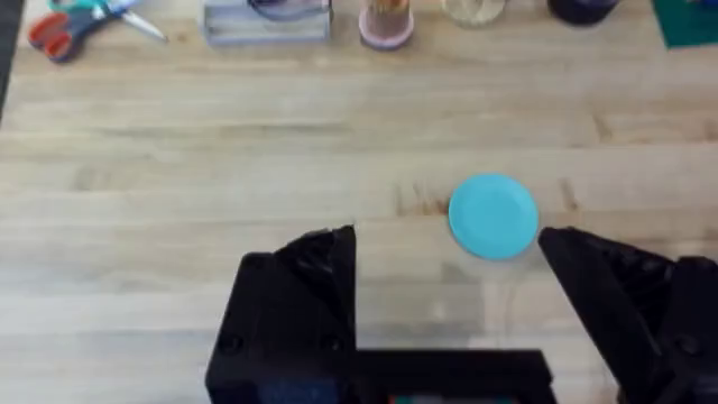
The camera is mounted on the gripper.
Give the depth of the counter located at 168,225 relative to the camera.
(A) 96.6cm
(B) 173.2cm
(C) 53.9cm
(C) 53.9cm
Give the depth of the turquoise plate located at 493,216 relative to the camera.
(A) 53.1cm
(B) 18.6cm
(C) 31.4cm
(A) 53.1cm
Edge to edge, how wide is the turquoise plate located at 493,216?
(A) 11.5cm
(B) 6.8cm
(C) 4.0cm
(A) 11.5cm
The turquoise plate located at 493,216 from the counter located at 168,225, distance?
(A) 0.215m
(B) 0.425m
(B) 0.425m
